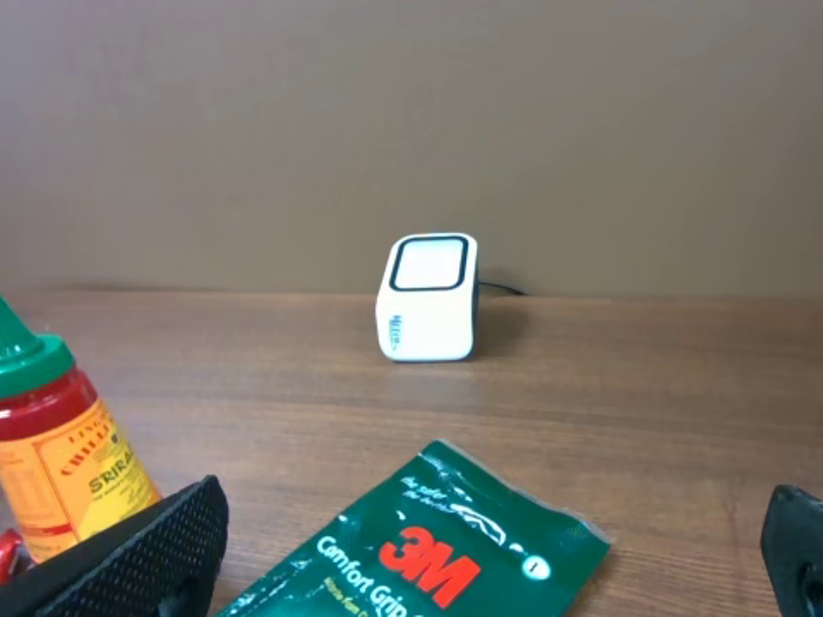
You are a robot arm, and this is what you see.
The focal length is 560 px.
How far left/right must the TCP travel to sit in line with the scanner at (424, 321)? Approximately 6.7 cm left.
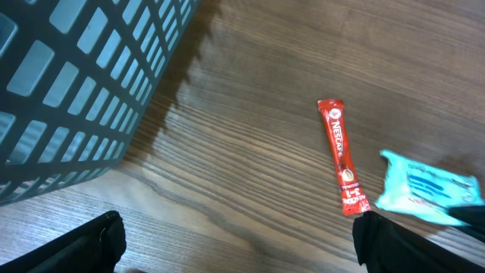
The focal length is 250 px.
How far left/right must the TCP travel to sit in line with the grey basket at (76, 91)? Approximately 10.7 cm left.
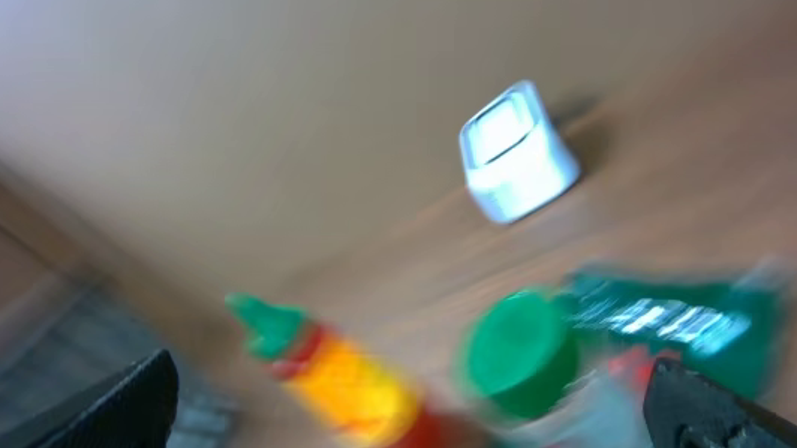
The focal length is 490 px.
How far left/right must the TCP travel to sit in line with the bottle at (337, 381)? Approximately 4.9 cm left.
